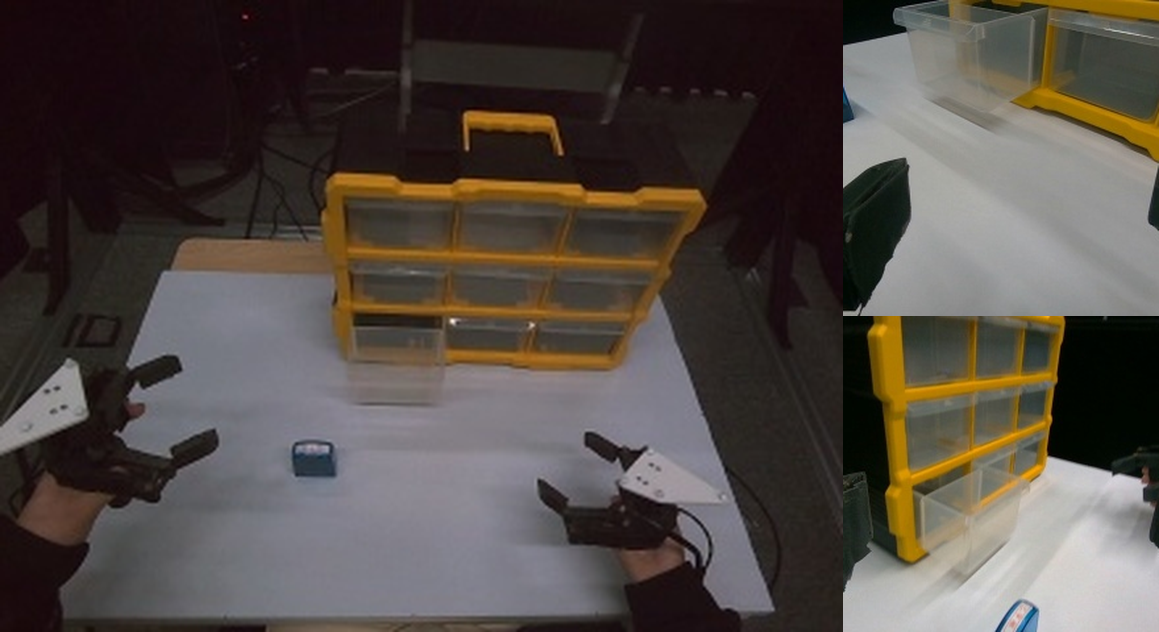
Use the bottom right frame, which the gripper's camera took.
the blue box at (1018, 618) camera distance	23.4 cm
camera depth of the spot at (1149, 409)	82.4 cm
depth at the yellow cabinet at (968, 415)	38.3 cm
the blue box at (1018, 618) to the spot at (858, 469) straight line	25.3 cm
